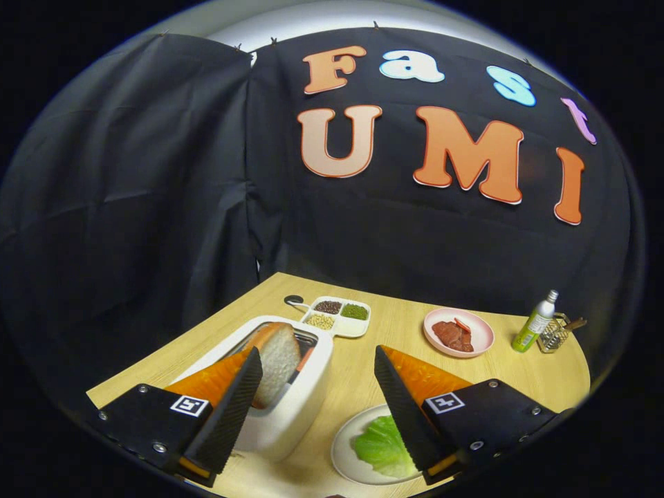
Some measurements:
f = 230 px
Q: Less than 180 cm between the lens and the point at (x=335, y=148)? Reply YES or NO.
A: YES.
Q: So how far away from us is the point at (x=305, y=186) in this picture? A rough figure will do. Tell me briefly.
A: Close to 87 cm.
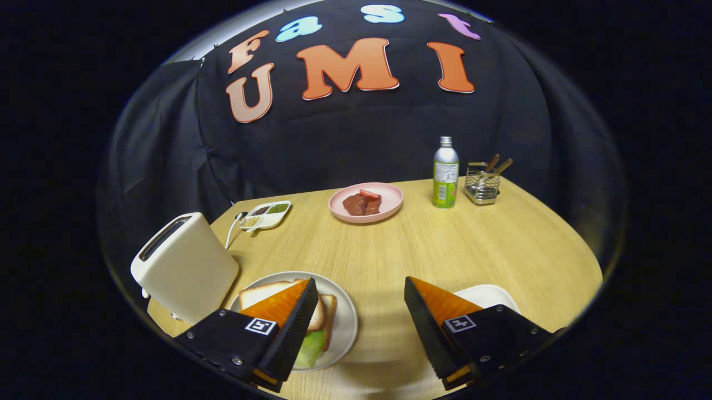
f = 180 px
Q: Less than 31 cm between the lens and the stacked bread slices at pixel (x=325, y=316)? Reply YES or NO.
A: YES.
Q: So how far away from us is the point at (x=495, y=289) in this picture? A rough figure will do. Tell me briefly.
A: Close to 18 cm.
